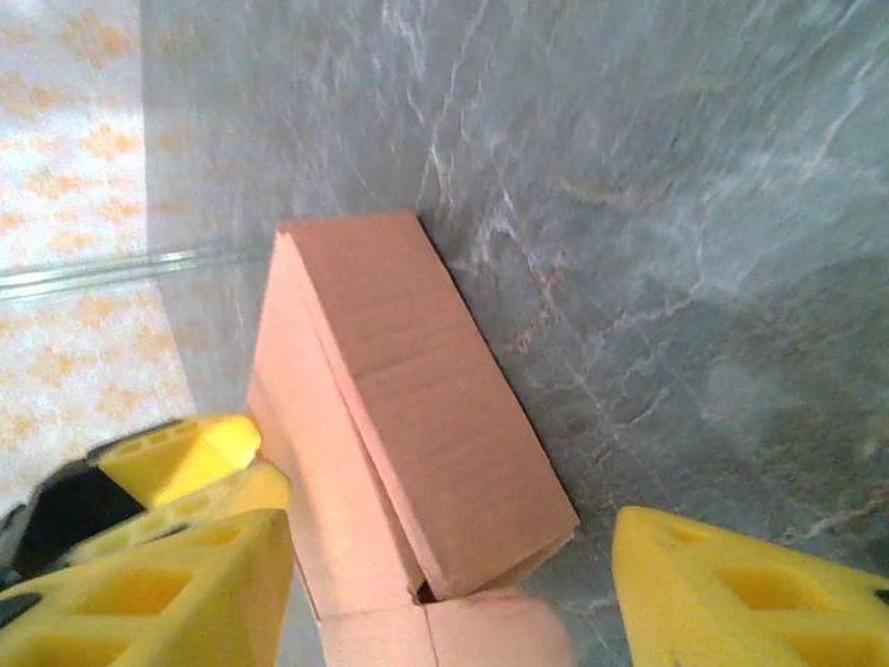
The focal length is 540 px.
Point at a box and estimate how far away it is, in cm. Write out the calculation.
Pixel: (391, 417)
Opposite edges: (335, 220), (455, 597)
Apparent size = √((455 - 335)² + (597 - 220)²) = 396 px
Actual size ≈ 10.0 cm
Distance from the camera = focal length × actual size / apparent size = 540 × 10.0 / 396 = 13.6 cm
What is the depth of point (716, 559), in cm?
7.1
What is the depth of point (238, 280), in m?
0.382
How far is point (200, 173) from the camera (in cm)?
39.9
